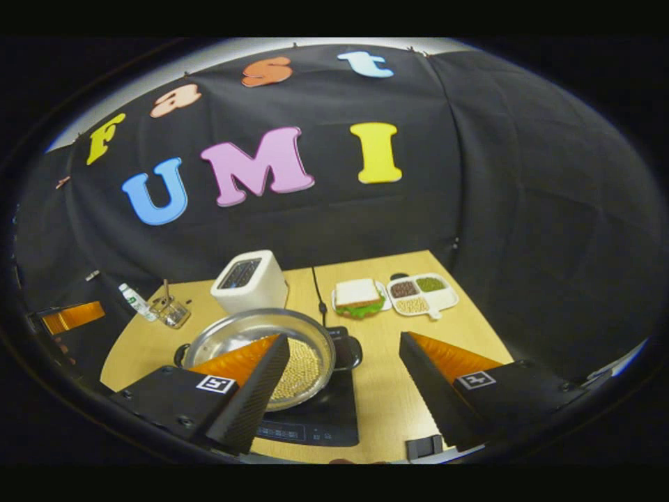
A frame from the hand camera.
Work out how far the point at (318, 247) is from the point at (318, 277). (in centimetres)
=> Between the point at (318, 247) and the point at (318, 277), the distance is 16 cm.
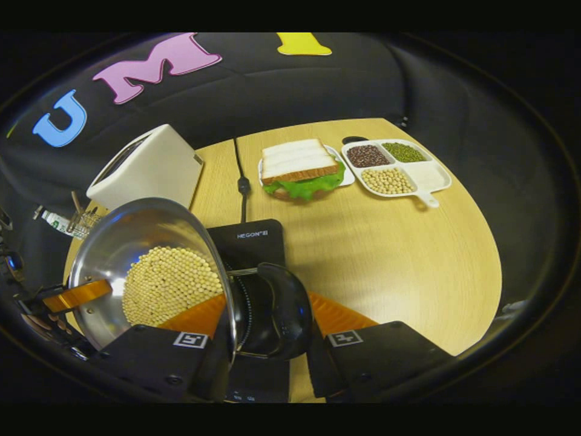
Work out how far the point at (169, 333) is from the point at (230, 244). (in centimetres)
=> Between the point at (169, 333) and the point at (230, 244), the distance is 13 cm.
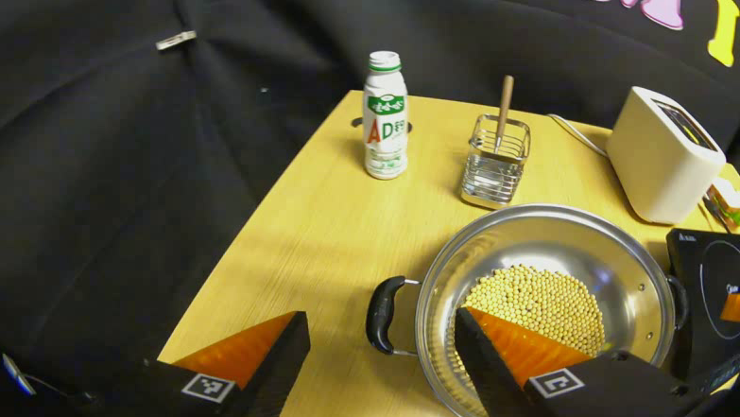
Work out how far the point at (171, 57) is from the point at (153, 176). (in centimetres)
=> Between the point at (171, 57) and the point at (153, 176), the distance is 32 cm.
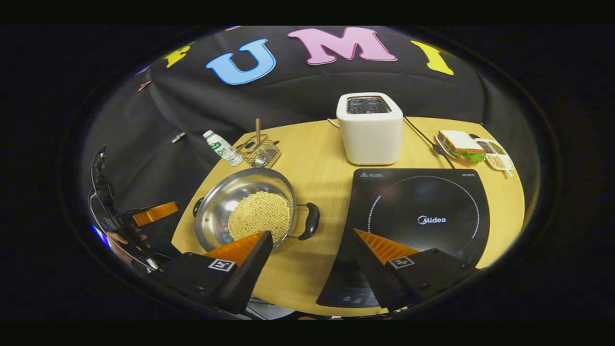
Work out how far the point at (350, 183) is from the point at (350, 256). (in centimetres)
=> Between the point at (350, 183) and the point at (350, 256), the distance is 19 cm.
